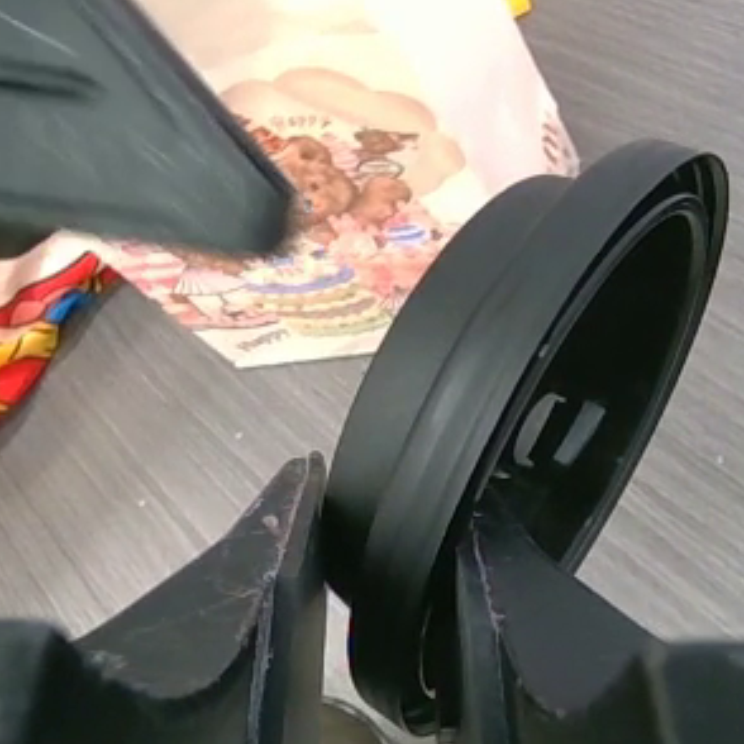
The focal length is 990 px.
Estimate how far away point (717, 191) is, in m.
0.145
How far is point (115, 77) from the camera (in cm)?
16.0
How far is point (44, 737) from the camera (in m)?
0.035
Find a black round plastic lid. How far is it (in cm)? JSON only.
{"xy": [520, 380], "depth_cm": 10.9}
